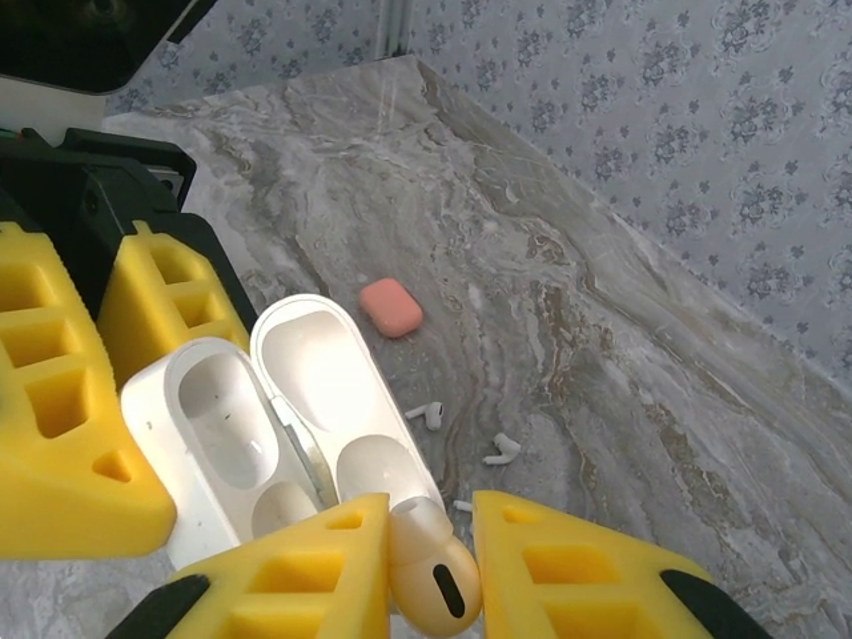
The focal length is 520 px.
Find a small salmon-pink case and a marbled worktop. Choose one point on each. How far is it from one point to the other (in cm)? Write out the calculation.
Small salmon-pink case: at (392, 306), depth ≈ 47.3 cm
Marbled worktop: at (599, 346), depth ≈ 51.3 cm
Offset in the image plane ≈ 20.6 cm
Depth offset = 51.3 - 47.3 = 4.0 cm
Straight-line distance = √(offset in the image plane² + depth offset²) = √(20.6² + 4.0²) = 21.0 cm
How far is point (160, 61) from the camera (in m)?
0.661
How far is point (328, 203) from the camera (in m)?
0.573
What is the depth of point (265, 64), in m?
0.757
